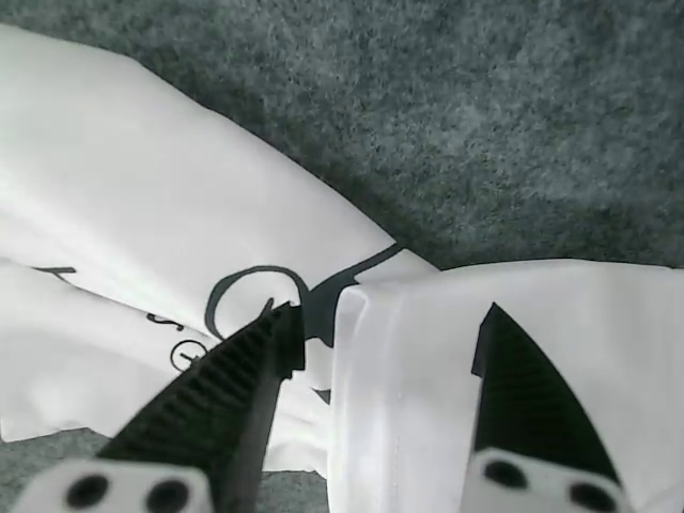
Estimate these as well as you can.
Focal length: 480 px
### Please determine how far apart the spot at (517,381) and the spot at (262,385) are.
a) 2 cm b) 5 cm c) 1 cm d) 3 cm
b

### Please determine how far apart the spot at (202,440) and the spot at (284,368) are.
a) 8 cm b) 17 cm c) 4 cm d) 2 cm
c

### Please determine how far apart the spot at (111,482) and the spot at (495,467) are.
a) 4 cm b) 12 cm c) 6 cm d) 8 cm
c

### Is distance camera to the spot at (202,440) smaller than 12 cm?
a) Yes b) No
a

### Give me the range from the camera to the spot at (284,368).
a) 12 cm b) 26 cm c) 6 cm
a

### I'd like the distance from the camera to the spot at (235,377).
a) 7 cm b) 10 cm
b

